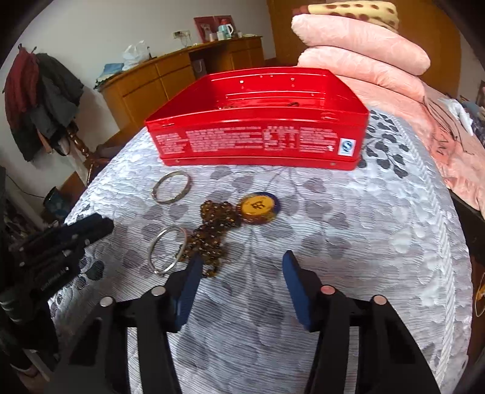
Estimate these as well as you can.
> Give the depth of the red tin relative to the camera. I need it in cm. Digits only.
16.8
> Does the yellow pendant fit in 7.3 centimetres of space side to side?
yes
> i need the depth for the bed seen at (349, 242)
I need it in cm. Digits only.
12.9
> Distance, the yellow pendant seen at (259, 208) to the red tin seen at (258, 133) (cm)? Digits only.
7.2
